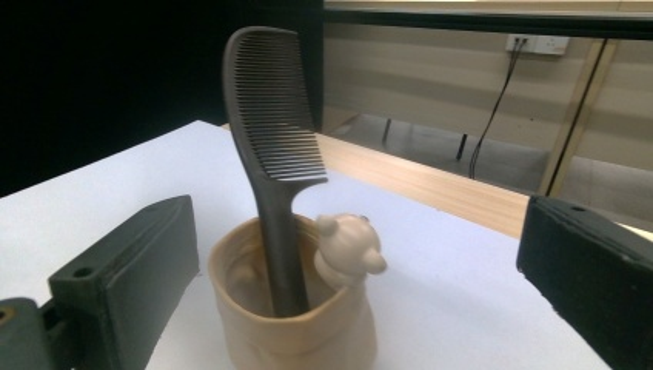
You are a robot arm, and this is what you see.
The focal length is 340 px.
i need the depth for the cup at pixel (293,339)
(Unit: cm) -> Around 13.6 cm.
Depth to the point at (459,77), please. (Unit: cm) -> Around 130.7 cm.
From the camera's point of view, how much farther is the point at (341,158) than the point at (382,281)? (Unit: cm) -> Around 20.3 cm.
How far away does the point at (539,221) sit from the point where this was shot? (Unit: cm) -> Around 8.3 cm.
